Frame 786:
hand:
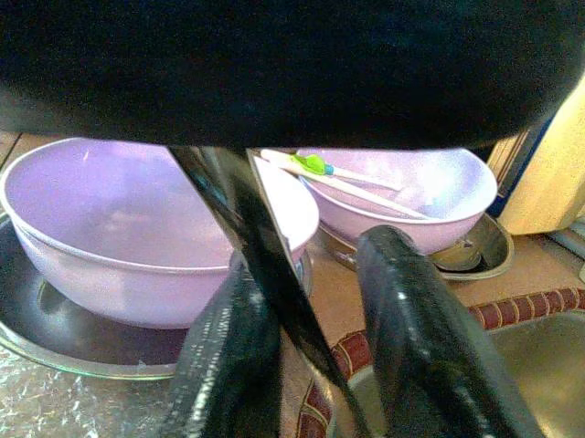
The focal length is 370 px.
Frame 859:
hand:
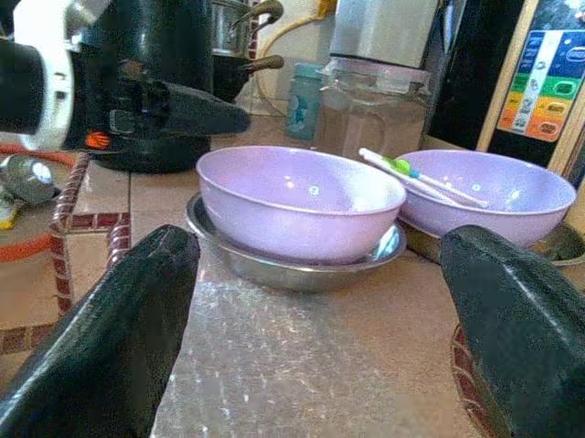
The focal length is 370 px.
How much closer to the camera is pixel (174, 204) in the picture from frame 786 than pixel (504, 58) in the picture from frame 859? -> 179 millimetres
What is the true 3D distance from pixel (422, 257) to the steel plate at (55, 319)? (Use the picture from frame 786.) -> Approx. 182 millimetres
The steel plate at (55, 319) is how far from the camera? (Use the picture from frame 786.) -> Approx. 178 millimetres
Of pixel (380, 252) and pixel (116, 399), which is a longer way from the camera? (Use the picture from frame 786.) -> Pixel (116, 399)
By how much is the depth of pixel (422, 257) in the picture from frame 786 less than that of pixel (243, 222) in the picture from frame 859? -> 137 millimetres
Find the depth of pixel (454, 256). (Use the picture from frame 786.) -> Approx. 269 millimetres
